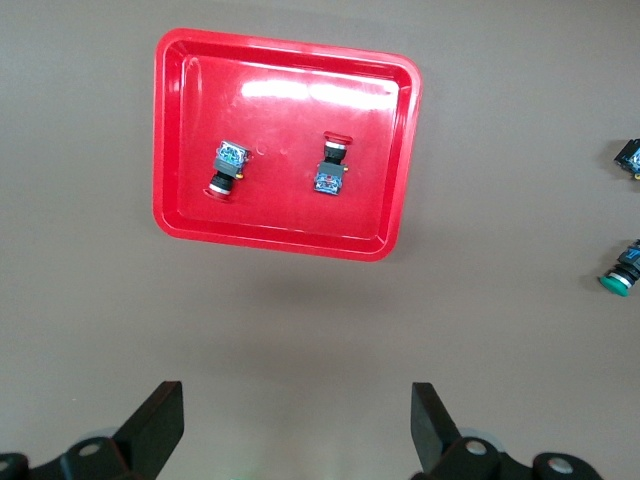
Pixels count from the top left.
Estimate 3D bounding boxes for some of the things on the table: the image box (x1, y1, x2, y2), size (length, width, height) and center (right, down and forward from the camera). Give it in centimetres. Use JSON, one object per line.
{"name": "red plastic tray", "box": [153, 29, 422, 261], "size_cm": [33.0, 26.1, 3.0], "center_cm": [-5.0, -11.7, 51.4]}

